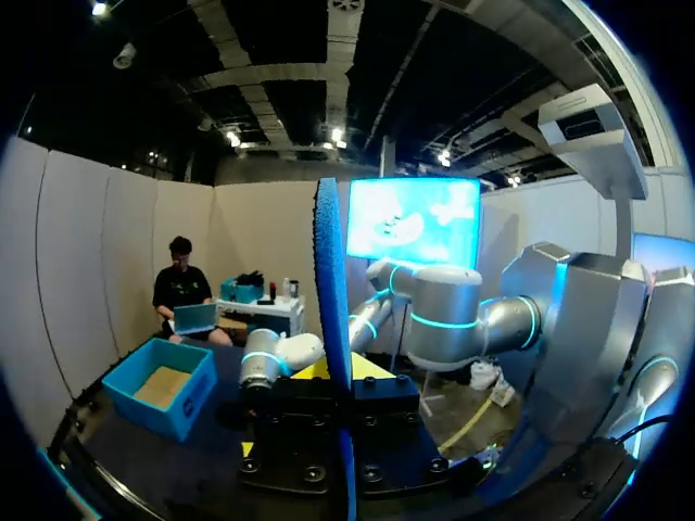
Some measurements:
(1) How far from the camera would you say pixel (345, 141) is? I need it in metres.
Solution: Its depth is about 5.164m.
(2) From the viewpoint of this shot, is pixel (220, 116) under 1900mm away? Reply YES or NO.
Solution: NO
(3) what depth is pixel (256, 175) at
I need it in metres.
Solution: Depth: 5.960m.
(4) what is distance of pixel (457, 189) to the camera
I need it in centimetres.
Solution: I'd say 137.9cm.
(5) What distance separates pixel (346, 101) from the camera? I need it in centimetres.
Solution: About 364.5cm from the camera.
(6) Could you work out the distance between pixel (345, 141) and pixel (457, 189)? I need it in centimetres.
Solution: Somewhere around 465.1cm.
